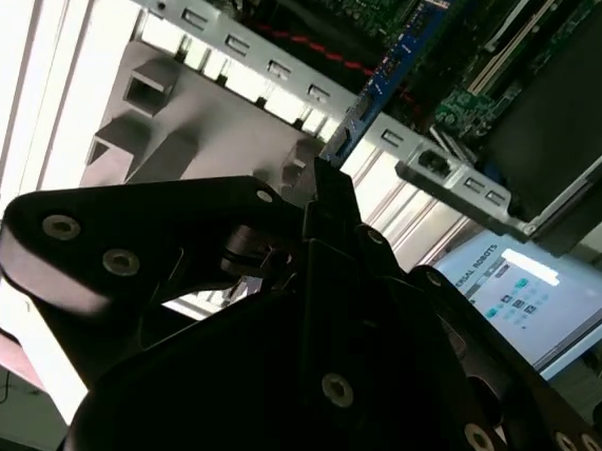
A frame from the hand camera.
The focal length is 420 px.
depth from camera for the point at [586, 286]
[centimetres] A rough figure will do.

approx. 44 centimetres

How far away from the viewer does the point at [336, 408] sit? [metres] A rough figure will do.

approx. 0.06 metres

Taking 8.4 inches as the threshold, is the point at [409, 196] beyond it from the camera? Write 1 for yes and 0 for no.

1

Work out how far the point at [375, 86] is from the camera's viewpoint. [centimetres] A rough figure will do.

approx. 17 centimetres

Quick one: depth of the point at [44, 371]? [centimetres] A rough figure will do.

approx. 7 centimetres

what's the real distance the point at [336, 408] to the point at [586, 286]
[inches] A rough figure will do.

approx. 19 inches

